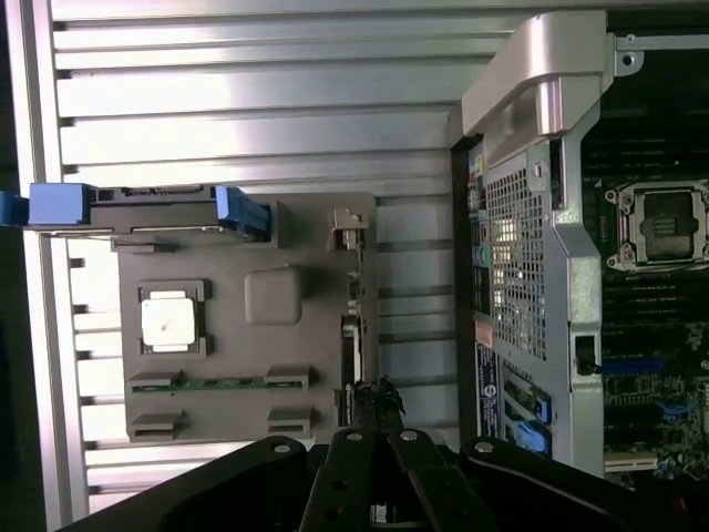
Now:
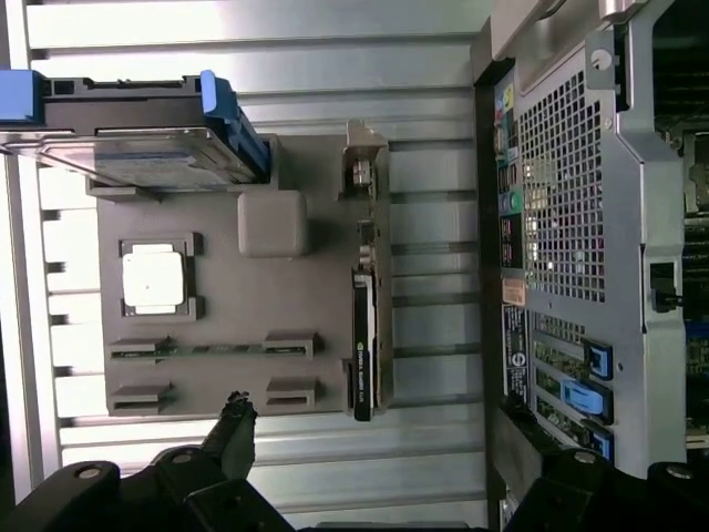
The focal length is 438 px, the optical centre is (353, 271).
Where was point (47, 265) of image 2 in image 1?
[73, 307]
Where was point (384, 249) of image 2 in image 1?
[372, 294]
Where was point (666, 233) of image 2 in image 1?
[587, 312]
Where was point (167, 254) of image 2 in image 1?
[181, 300]
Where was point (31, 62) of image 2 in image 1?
[60, 129]
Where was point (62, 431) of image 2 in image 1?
[87, 453]
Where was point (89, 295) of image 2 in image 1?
[111, 333]
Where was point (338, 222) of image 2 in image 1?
[331, 269]
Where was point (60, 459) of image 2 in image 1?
[85, 478]
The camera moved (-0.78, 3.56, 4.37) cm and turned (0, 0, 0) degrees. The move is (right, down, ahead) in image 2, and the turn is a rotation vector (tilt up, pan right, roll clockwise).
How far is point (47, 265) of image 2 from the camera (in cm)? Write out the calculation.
In image 1: (73, 307)
Lens distortion: small
Without the rotation = (73, 307) rotated by (0, 0, 0) degrees = (73, 307)
Parallax in y = 307 - 265 = 42 px
Pixels from centre = 307 - 271 = 36 px
Depth = (focal length * move down - pixels from centre * move ahead) / parallax = (438 * 3.56 - 36 * 4.37) / 42 = (1559.28 - 157.32) / 42 = 1401.96 / 42 = 33.4 cm
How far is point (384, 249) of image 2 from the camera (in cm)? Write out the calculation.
In image 1: (372, 294)
Lens distortion: small
Without the rotation = (372, 294) rotated by (0, 0, 0) degrees = (372, 294)
Parallax in y = 294 - 249 = 45 px
Pixels from centre = 294 - 271 = 23 px
Depth = (focal length * move down - pixels from centre * move ahead) / parallax = (438 * 3.56 - 23 * 4.37) / 45 = (1559.28 - 100.51) / 45 = 1458.77 / 45 = 32.4 cm
